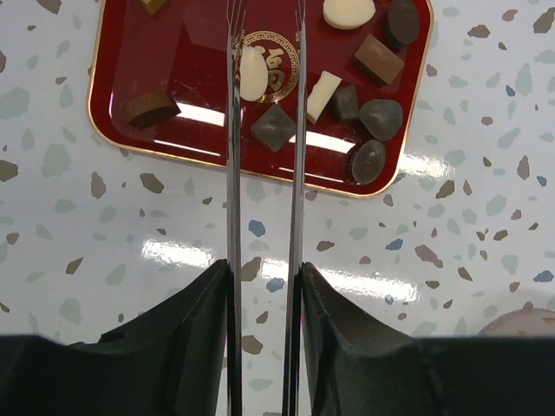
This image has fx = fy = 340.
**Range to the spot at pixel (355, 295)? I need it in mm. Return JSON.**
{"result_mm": 296}

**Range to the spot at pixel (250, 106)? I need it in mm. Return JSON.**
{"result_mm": 269}

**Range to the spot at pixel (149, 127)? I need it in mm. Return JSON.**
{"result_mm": 265}

